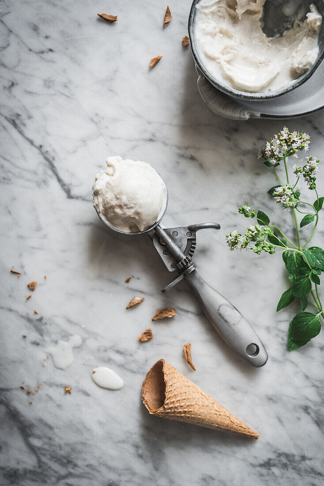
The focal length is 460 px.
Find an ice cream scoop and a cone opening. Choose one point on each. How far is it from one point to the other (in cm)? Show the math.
Ice cream scoop: at (173, 250), depth: about 38.1 cm
Cone opening: at (155, 387), depth: about 40.8 cm
Offset across the image: about 12.3 cm
Depth offset = 40.8 - 38.1 = 2.7 cm
Straight-line distance = sqrt(offset across the image^2 + depth offset^2) = sqrt(12.3^2 + 2.7^2) = 12.6 cm
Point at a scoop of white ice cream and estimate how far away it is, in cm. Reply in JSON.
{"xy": [129, 195], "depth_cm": 36.3}
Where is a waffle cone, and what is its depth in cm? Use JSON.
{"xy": [186, 402], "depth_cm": 37.7}
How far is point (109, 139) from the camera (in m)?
0.416
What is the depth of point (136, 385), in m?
0.414
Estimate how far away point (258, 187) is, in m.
0.415
